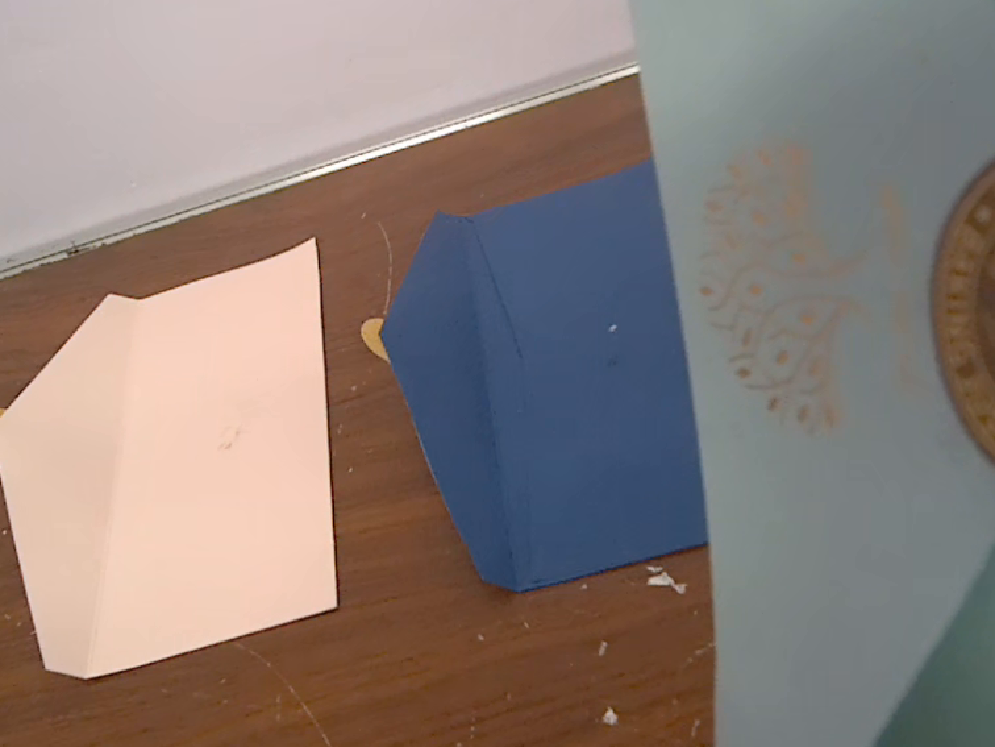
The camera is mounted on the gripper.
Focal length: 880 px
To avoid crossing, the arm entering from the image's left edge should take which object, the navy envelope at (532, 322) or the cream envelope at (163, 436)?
the cream envelope
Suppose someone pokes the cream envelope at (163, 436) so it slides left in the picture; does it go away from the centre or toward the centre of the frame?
away from the centre
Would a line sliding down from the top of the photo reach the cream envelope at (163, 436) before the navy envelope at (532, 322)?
no
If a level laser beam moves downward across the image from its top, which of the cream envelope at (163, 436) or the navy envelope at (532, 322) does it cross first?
the navy envelope
